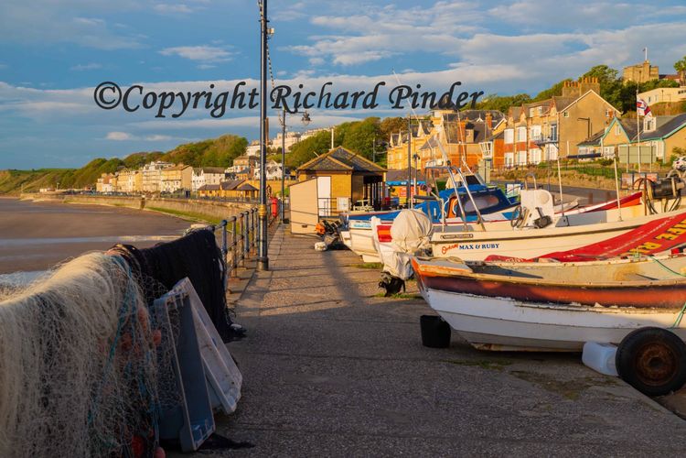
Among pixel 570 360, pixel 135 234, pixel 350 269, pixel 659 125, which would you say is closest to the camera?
pixel 570 360

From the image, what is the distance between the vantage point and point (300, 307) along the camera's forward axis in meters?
11.6

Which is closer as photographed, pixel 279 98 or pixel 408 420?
pixel 408 420

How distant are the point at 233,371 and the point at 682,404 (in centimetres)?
449

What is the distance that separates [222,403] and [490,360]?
368cm

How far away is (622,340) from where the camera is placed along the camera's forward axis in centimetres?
778

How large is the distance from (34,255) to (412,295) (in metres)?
26.7

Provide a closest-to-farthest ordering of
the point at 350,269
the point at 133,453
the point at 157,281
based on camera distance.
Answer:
the point at 133,453, the point at 157,281, the point at 350,269

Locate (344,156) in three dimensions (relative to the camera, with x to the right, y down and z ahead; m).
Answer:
(0.07, -3.79, 37.66)

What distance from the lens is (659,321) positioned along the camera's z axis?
7887 mm

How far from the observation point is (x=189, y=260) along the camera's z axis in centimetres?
681

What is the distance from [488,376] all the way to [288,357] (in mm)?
2170

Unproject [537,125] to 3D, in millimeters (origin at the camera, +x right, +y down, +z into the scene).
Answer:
(21176, -11310, 78750)

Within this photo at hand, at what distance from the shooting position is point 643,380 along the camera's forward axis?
23.9 feet

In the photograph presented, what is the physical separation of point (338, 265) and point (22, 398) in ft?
50.8

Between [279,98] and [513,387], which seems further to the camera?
[279,98]

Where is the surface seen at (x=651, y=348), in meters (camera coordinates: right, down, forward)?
(3.15, 1.22, 7.37)

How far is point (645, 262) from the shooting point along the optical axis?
945cm

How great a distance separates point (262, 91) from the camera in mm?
17422

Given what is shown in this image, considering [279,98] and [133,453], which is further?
[279,98]

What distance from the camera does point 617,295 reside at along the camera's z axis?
7.97 m

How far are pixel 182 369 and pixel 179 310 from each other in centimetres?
43

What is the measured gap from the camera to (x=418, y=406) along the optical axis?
6.24 metres
